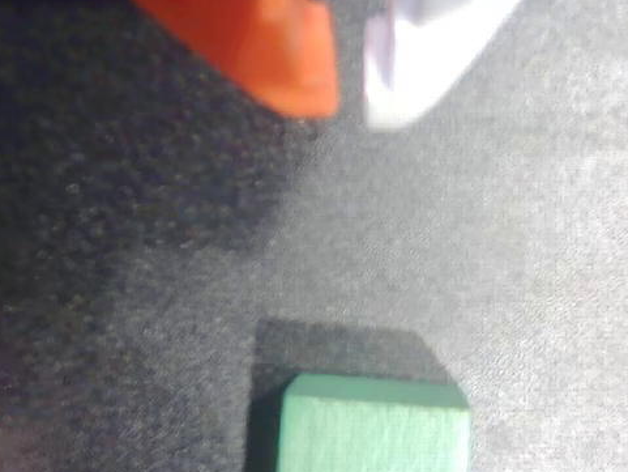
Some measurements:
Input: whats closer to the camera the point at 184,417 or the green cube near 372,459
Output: the green cube near 372,459
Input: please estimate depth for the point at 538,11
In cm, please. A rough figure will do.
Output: 16 centimetres
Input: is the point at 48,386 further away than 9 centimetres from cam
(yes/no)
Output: yes
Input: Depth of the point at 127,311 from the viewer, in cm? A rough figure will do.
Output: 16 centimetres
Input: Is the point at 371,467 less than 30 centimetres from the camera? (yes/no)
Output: yes
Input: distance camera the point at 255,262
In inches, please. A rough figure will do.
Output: 6 inches
